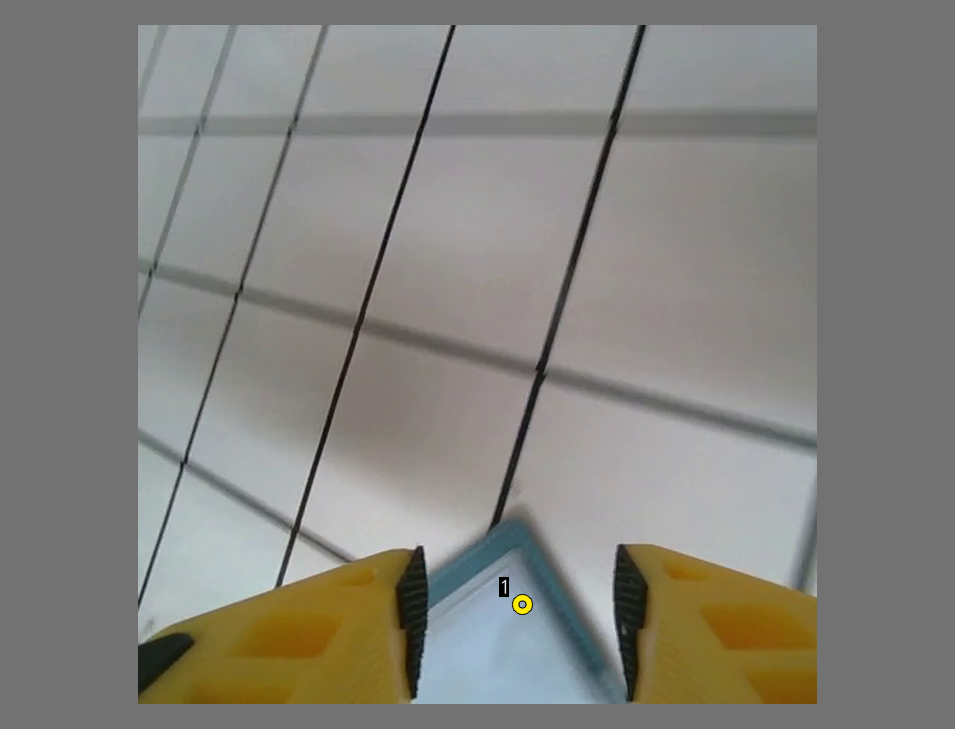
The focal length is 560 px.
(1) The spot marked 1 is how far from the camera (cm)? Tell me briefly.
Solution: Roughly 19.7 cm.
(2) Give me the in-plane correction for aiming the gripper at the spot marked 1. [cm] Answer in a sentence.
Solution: Adjust 0.3 cm right and 9.0 cm down.
